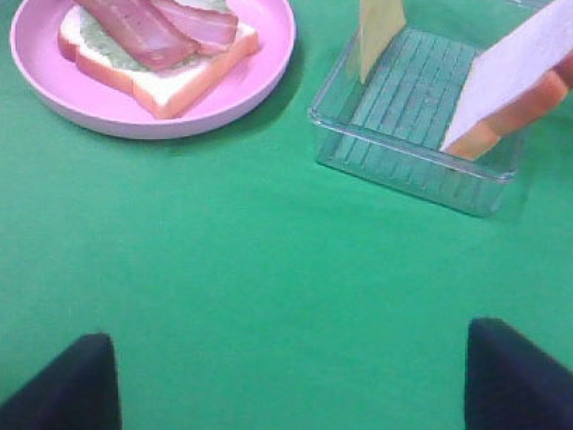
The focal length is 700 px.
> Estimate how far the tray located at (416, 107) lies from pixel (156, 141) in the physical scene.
About 19.0 cm
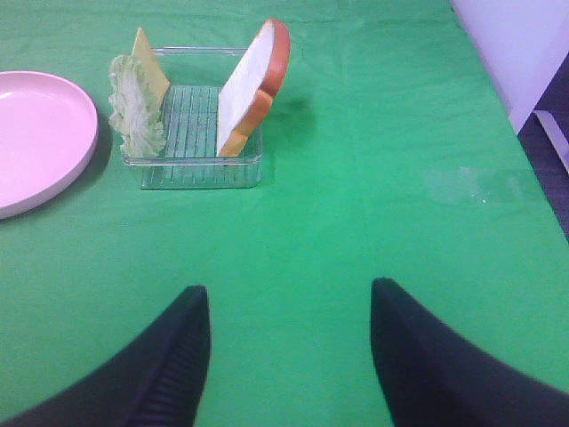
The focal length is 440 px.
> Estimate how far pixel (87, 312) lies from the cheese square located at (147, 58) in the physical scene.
About 29.3 cm
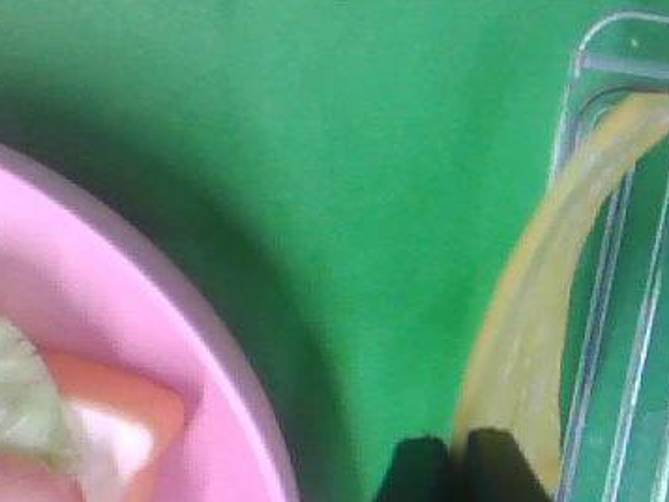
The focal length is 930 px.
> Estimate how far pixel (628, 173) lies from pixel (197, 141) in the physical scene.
About 10.0 cm
